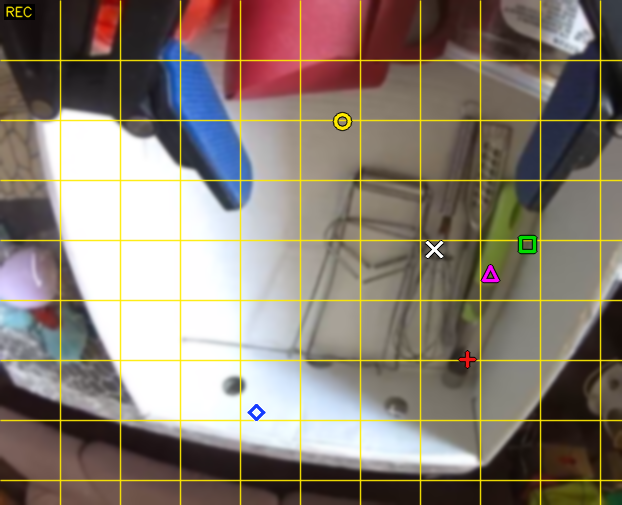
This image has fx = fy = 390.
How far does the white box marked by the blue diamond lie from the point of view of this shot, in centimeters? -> about 30.9 centimeters
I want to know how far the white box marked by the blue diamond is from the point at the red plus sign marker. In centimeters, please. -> about 19.8 centimeters
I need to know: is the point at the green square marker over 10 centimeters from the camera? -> yes
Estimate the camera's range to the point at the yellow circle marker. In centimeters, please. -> about 24.2 centimeters
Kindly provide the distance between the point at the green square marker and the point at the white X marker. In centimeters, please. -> about 7.1 centimeters
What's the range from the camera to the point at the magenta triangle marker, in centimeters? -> about 26.2 centimeters
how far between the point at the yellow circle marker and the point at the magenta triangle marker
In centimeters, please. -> about 15.1 centimeters
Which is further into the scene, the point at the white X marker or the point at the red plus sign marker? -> the point at the red plus sign marker
